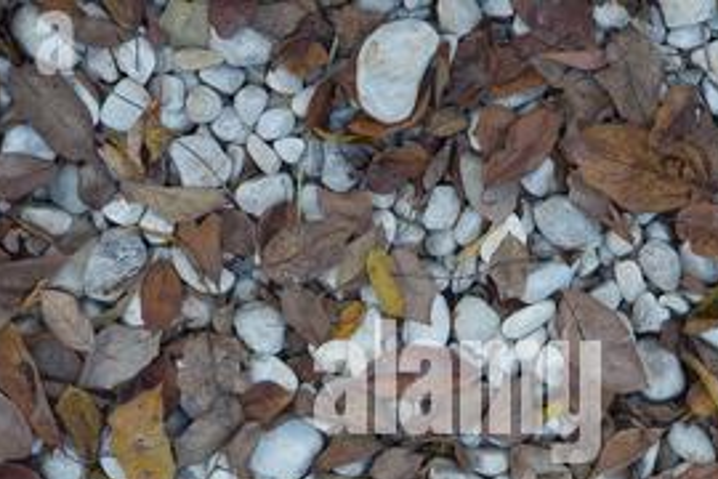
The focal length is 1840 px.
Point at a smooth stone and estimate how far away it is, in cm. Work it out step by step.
Location: (394, 67)
Opposite edges: (376, 118), (413, 19)
Apparent span = √((413 − 376)² + (118 − 19)²) = 106 px
Physical span ≈ 5.0 cm
Depth = focal length × physical span ÷ apparent span = 1840 × 5.0 ÷ 106 = 86.8 cm
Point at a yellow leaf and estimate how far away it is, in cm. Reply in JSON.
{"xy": [144, 448], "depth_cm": 88.8}
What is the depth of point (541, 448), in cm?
89.7
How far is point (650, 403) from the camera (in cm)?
89.9
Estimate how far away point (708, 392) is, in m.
0.894
